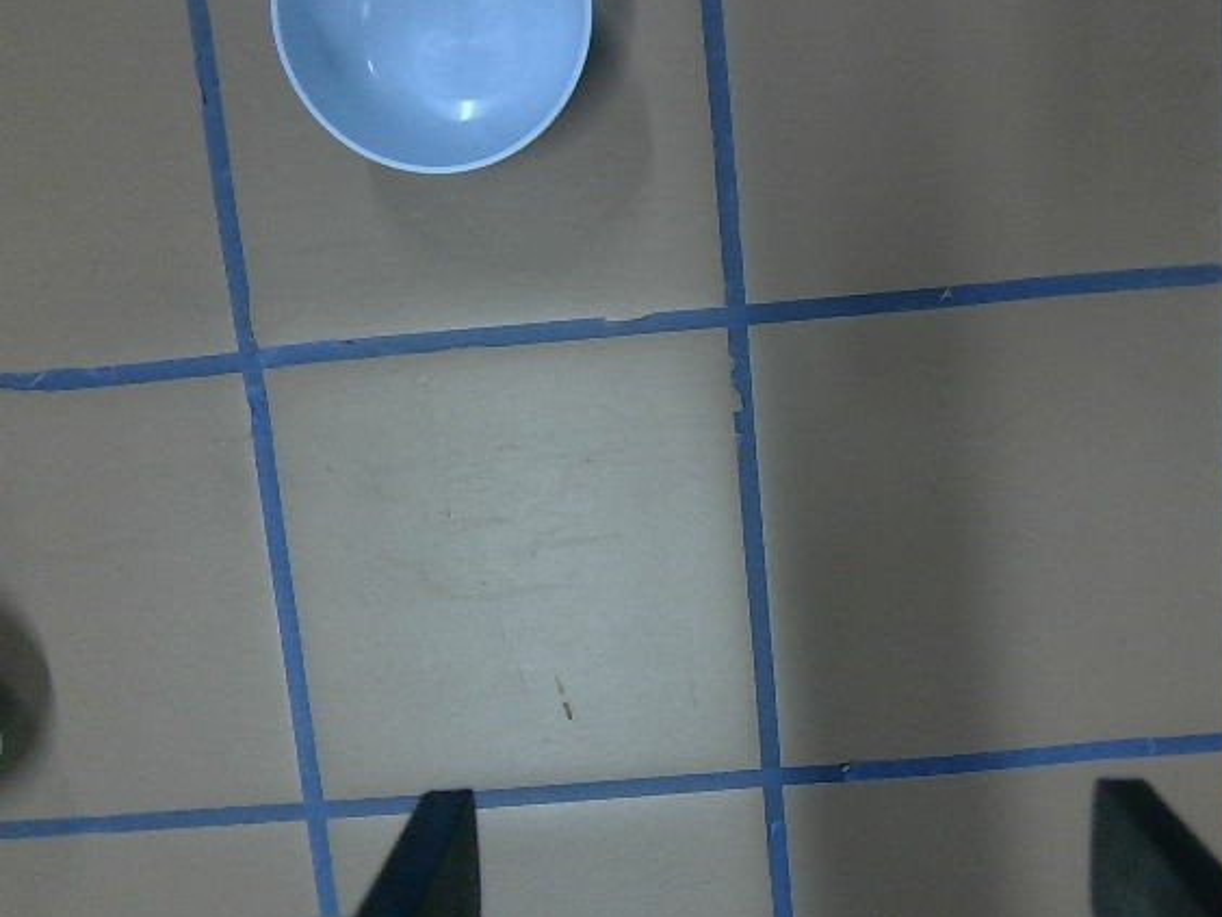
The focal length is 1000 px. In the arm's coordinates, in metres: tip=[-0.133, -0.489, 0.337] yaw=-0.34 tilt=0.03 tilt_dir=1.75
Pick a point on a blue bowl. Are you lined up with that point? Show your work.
Blue bowl: pixel (434, 35)
Spot straight below the gripper: (739, 499)
Gap right in the picture ~ -0.139 m
Gap up in the picture ~ 0.222 m
Picture right, in the arm's axes = (cos(yaw), sin(yaw)) = (cos(-0.34), sin(-0.34)) = (0.943, -0.333)
Picture up, in the arm's axes = (-sin(yaw), cos(yaw)) = (0.333, 0.943)
Move = gap right * picture right + gap up * picture up = -0.139 * (0.943, -0.333) + 0.222 * (0.333, 0.943) = (-0.057, 0.256) m
New position = tip + move = (-0.133, -0.489) + (-0.057, 0.256) = (-0.190, -0.233) m
Distance to move = sqrt((-0.057)**2 + 0.256**2) = 0.262 m
Lined up (within 0.02 m)? 0.262 >= 0.02, so no
